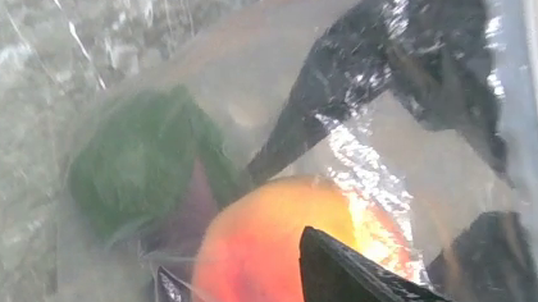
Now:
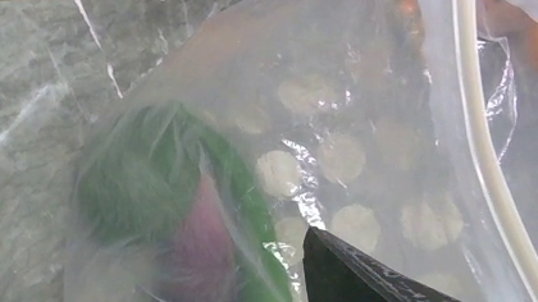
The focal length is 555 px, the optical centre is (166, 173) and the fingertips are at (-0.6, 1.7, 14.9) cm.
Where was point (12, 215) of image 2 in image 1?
out of view
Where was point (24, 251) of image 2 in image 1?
[0, 211]
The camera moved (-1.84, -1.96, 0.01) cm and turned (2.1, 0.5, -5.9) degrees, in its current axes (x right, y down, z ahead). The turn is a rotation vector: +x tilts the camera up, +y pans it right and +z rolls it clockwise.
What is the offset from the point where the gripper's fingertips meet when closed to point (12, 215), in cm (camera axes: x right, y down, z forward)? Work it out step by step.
In image 1: out of view, so can't triangulate
Estimated depth ≈ 30.2 cm
Right of the camera = (x - centre x) * depth / focal length = (12 - 166) * 30.2 / 555 = -8.4 cm
Down from the camera = (y - centre y) * depth / focal length = (215 - 173) * 30.2 / 555 = 2.3 cm
Offset = (right, down, depth) - fingertips = (-8.4, 2.3, 30.2) - (-0.6, 1.7, 14.9) = (-7.8, 0.6, 15.3) cm
Between the fingers? no
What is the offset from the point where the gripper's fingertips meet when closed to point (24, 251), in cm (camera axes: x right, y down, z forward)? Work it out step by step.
In image 1: (0, 211)
Lens distortion: small
Corrected for the turn = (0, 211) rotated by (-2.1, -0.5, 5.9) degrees = (-10, 214)
Shift in y = 214 - 251 = -37 px
Pixels from centre = 214 - 173 = 41 px
Depth = (focal length * move down - pixels from centre * move ahead) / shift = (555 * (-1.96) - 41 * 0.01) / (-37) = (-1087.8 - 0.41) / (-37) = -1088.21 / (-37) = 29.4 cm
Right of the camera = (x - centre x) * depth / focal length = (24 - 166) * 29.4 / 555 = -7.5 cm
Down from the camera = (y - centre y) * depth / focal length = (251 - 173) * 29.4 / 555 = 4.1 cm
Offset = (right, down, depth) - fingertips = (-7.5, 4.1, 29.4) - (-0.6, 1.7, 14.9) = (-6.9, 2.4, 14.5) cm
Between the fingers? no
